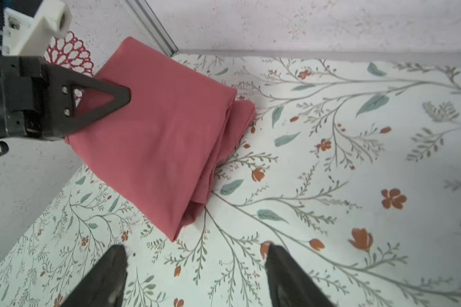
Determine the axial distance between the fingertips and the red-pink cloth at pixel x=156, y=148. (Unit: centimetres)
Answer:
15.5 cm
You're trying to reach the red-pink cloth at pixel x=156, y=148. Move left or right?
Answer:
left
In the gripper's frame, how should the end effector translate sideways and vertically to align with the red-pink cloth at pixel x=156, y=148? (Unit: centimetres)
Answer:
4.2 cm to the left / 4.6 cm down
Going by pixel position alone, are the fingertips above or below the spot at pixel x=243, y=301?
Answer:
above
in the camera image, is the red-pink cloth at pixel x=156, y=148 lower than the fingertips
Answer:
no
